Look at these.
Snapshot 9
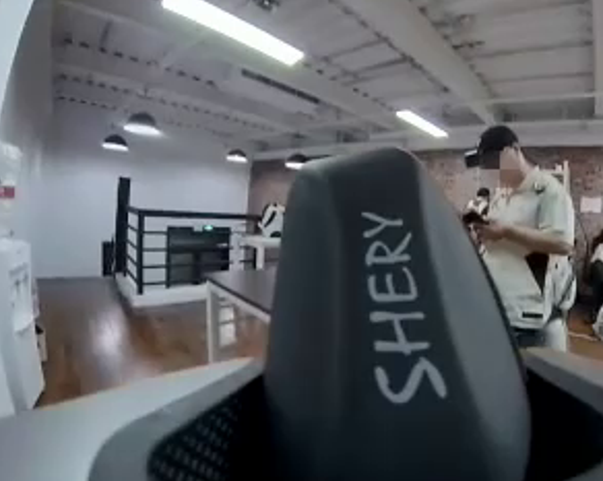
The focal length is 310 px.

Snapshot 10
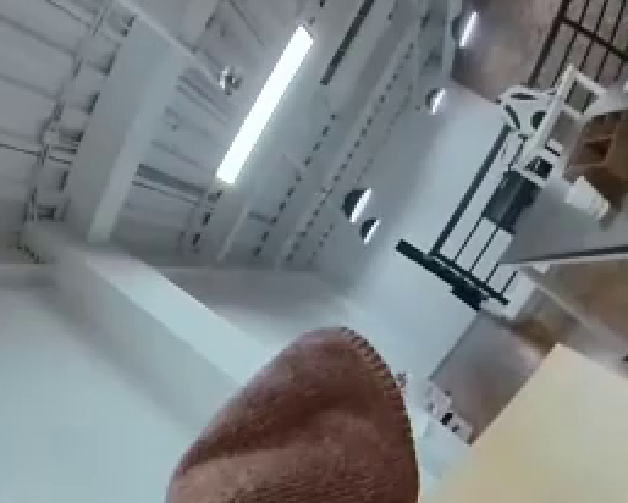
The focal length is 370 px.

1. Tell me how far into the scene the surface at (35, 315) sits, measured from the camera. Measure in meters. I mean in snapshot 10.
1.30
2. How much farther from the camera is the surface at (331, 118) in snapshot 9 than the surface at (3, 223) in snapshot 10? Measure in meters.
2.83
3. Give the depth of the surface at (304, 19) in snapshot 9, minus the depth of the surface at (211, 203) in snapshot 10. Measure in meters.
-0.87
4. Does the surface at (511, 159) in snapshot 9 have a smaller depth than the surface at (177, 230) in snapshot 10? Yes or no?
Yes.
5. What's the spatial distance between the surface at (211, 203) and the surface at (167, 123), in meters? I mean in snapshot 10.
1.04
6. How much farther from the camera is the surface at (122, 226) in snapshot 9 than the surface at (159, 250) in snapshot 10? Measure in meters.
0.57
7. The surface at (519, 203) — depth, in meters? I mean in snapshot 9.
1.02
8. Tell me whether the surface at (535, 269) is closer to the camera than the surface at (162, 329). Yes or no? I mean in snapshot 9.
Yes.
